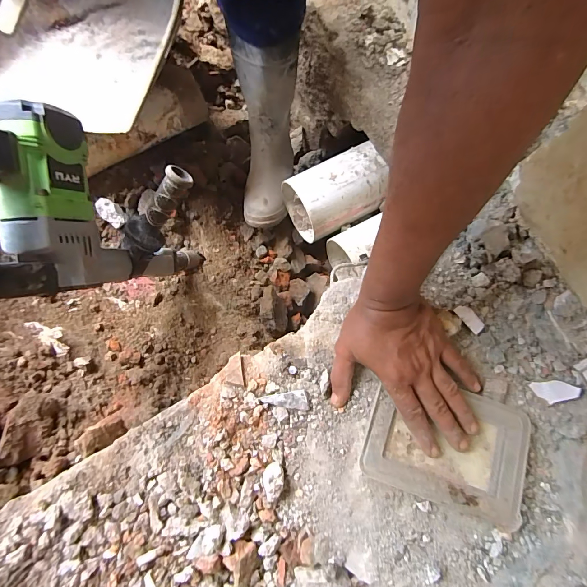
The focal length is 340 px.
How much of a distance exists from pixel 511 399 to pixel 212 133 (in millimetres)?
804

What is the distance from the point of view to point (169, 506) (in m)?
0.361

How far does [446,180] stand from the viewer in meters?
0.213

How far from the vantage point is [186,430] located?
38.4cm

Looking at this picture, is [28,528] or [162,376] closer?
[28,528]

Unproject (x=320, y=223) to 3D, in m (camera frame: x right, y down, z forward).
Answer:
(0.052, -0.136, 0.664)

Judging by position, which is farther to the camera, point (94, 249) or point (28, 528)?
point (94, 249)

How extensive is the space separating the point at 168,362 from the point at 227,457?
1.106ft

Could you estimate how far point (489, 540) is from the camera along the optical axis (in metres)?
0.334

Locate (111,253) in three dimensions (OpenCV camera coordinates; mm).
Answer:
(-287, -62, 536)

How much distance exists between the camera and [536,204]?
0.356 meters

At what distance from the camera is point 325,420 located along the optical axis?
1.207 feet

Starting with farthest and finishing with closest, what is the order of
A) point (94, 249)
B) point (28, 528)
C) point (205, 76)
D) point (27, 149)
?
point (205, 76) → point (94, 249) → point (27, 149) → point (28, 528)

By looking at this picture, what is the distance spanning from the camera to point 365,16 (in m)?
0.618

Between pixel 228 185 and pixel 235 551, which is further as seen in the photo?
pixel 228 185

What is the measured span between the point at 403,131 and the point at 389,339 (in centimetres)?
18.4

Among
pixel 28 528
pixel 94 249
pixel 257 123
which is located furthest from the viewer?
pixel 257 123

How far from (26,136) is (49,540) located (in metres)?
0.443

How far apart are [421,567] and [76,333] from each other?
65.3 centimetres

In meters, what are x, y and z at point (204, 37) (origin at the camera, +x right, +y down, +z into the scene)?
(-0.242, -0.696, 0.934)

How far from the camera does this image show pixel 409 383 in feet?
1.084

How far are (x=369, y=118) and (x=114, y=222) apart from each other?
0.563m

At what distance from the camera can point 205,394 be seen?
41.6 centimetres
